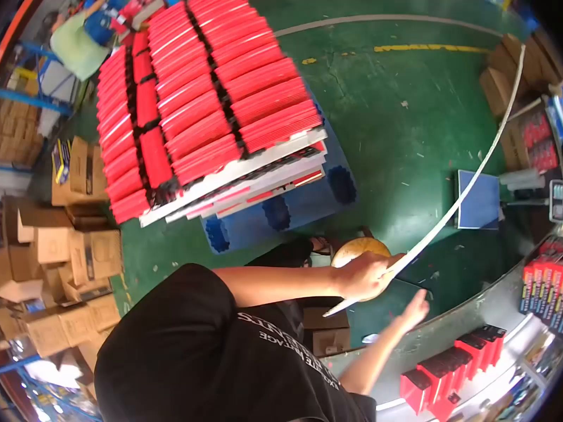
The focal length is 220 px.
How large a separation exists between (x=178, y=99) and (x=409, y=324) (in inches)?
34.64

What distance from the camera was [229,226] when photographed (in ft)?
4.500

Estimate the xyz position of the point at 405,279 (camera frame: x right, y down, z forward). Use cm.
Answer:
(94.9, 51.2, 138.5)

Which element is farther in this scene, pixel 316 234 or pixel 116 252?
pixel 116 252

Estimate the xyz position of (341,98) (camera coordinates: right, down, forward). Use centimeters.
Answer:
(44.2, -79.8, 135.1)

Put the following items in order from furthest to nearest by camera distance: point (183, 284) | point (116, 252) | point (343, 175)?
point (116, 252) → point (343, 175) → point (183, 284)

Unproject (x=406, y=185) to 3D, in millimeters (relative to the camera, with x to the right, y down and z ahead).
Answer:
(902, -181, 1360)

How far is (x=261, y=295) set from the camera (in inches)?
13.91

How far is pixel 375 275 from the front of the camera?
333mm

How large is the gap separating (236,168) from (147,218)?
39.6 cm

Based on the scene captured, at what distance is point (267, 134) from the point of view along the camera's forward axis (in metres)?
0.441

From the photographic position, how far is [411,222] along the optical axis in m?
1.434

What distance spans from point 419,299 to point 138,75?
112.5cm

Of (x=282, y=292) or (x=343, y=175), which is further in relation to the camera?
(x=343, y=175)

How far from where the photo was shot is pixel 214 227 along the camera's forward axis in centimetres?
138.3

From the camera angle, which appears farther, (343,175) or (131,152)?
(343,175)

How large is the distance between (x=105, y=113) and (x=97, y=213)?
5.378ft

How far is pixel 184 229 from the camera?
1615mm

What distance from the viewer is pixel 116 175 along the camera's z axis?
0.523m

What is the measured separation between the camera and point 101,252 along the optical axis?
4.844ft

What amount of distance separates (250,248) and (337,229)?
0.558 meters

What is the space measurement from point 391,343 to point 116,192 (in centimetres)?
91.5

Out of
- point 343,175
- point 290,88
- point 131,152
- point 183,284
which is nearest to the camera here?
point 183,284
